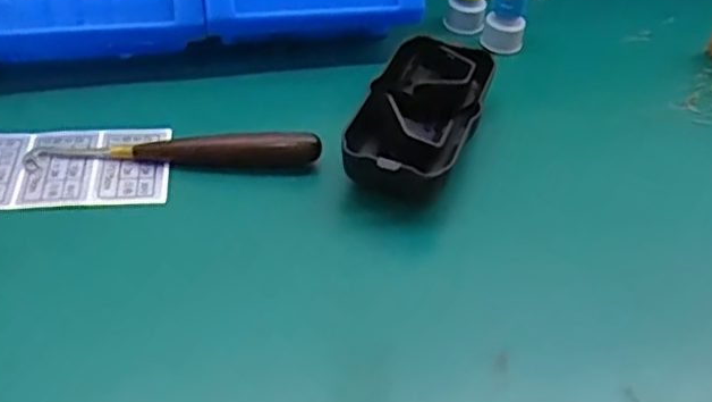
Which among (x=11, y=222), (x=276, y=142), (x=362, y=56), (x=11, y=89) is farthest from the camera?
(x=362, y=56)

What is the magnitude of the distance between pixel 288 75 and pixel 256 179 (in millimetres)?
92

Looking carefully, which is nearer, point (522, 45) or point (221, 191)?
point (221, 191)

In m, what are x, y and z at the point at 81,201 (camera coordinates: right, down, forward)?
(-0.122, 0.000, 0.321)

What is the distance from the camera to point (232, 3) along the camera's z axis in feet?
1.27

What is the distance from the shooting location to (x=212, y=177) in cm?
34.1

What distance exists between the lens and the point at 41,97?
0.38 m

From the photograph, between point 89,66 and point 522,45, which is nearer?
point 89,66

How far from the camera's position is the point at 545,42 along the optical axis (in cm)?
46.5

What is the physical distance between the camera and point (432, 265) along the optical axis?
481 millimetres

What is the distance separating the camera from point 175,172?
33.9 centimetres

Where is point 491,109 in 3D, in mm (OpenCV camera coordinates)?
(84, -57, 449)

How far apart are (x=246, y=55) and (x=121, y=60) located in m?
0.07

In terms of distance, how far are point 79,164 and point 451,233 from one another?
24.4 centimetres

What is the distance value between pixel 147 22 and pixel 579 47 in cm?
27.3

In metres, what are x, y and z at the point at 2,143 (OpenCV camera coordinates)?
(-0.170, -0.028, 0.346)

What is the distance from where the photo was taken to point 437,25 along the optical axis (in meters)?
0.48

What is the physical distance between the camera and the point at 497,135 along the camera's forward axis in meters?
0.46

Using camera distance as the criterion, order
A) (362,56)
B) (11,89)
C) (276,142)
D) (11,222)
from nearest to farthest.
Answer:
(11,222) → (276,142) → (11,89) → (362,56)

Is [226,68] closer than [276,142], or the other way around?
[276,142]

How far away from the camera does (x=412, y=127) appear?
1.211ft

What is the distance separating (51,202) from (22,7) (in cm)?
12.0
